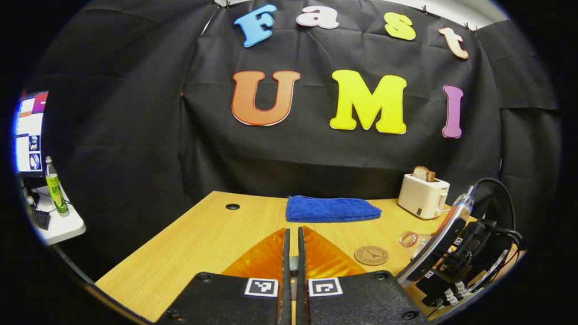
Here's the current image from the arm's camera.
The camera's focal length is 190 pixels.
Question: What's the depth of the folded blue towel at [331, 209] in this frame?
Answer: 601 mm.

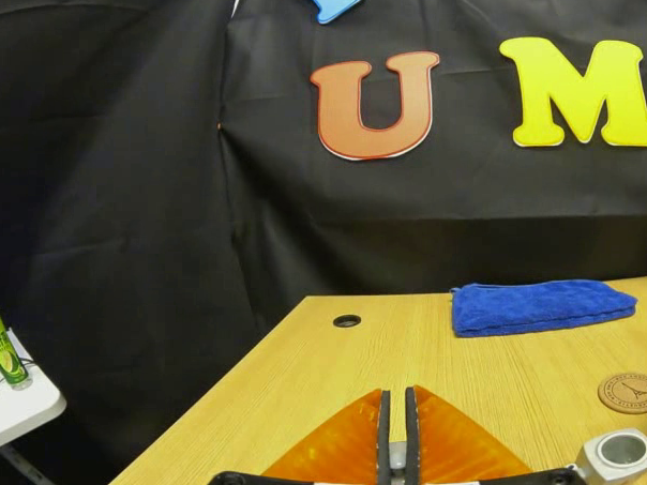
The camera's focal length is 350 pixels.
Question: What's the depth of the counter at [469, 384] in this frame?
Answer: 358 mm.

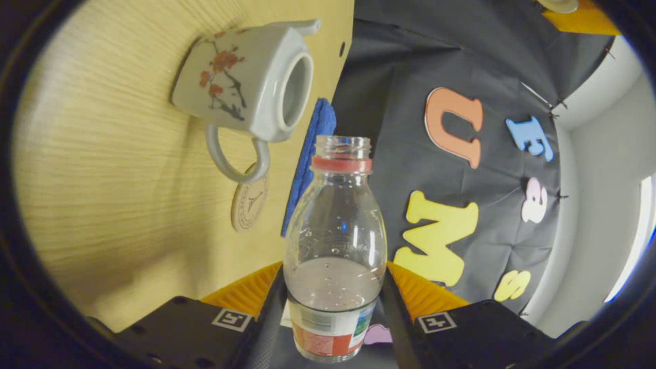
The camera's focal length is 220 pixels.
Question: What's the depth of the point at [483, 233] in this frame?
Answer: 699 mm.

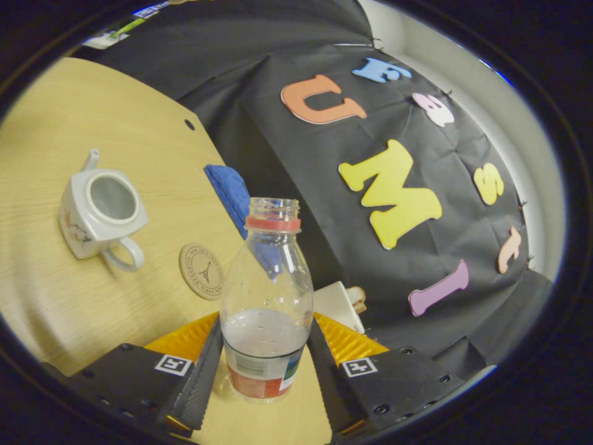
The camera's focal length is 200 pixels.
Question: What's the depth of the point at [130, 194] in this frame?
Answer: 112 mm.

